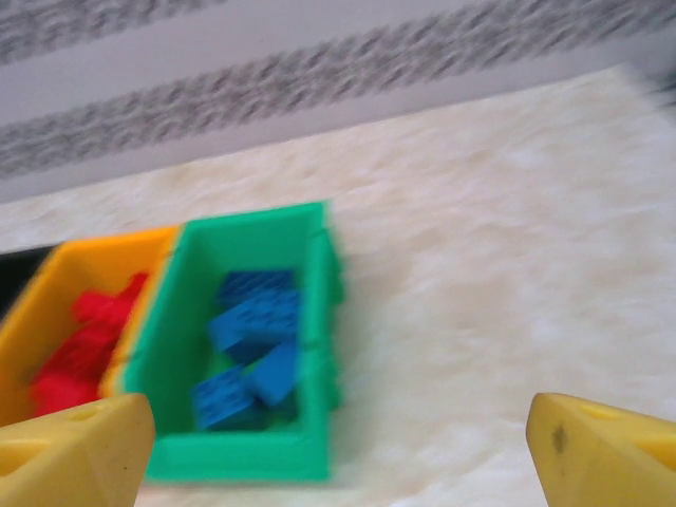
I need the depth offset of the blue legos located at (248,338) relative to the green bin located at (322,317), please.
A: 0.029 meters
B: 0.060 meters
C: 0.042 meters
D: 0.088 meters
C: 0.042 meters
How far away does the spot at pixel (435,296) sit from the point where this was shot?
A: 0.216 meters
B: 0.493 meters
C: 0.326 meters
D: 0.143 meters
C: 0.326 meters
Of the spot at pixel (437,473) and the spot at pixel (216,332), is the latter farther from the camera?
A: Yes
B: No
A: Yes
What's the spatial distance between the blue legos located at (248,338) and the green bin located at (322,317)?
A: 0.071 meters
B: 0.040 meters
A: 0.071 meters
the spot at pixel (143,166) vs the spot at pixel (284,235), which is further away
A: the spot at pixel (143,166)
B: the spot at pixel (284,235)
A: the spot at pixel (143,166)
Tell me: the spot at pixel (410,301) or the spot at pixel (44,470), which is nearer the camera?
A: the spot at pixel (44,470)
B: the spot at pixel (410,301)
A: the spot at pixel (44,470)
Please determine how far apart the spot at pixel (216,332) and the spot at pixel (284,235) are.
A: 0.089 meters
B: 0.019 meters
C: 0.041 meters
A: 0.089 meters
